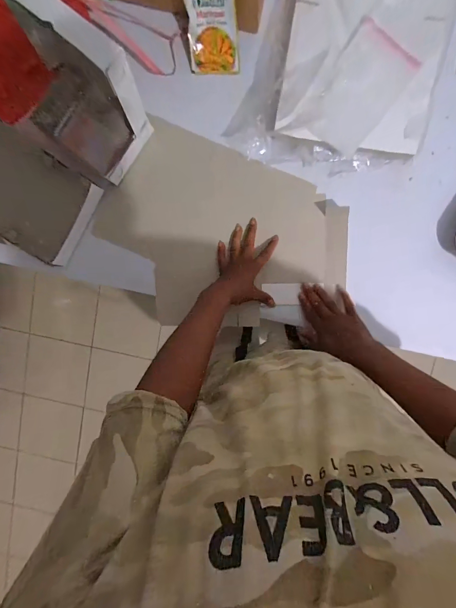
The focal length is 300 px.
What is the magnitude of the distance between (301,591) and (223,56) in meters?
0.660

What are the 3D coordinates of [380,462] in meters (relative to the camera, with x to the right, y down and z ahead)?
(0.107, 0.111, 0.197)

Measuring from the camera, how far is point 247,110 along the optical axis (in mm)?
517

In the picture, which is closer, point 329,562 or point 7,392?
point 329,562

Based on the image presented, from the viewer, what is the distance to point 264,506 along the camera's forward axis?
0.164 meters

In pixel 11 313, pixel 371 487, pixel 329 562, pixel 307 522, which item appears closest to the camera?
pixel 329 562

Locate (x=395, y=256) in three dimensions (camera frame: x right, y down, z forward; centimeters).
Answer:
(32.8, -9.1, 56.9)

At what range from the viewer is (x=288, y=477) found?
0.186 meters

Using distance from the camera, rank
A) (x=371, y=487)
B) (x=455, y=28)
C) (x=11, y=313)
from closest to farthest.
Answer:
1. (x=371, y=487)
2. (x=455, y=28)
3. (x=11, y=313)

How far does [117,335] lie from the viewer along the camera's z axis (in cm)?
135.4

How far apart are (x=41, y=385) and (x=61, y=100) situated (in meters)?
1.271

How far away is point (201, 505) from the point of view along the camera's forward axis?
0.175 metres

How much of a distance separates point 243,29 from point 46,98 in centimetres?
34.6

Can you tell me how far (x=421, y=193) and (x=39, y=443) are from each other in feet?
5.880

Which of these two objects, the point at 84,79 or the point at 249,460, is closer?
the point at 249,460

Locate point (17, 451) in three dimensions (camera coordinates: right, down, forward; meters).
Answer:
(-0.963, 0.683, 1.382)

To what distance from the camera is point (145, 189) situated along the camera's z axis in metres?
0.550

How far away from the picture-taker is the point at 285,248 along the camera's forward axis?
54.8cm

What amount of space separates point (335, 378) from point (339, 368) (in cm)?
3.7

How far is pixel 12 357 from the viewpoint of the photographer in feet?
4.446

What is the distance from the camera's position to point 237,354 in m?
0.525

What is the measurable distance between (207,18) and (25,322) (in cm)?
132.8

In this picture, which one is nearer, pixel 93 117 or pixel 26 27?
pixel 26 27
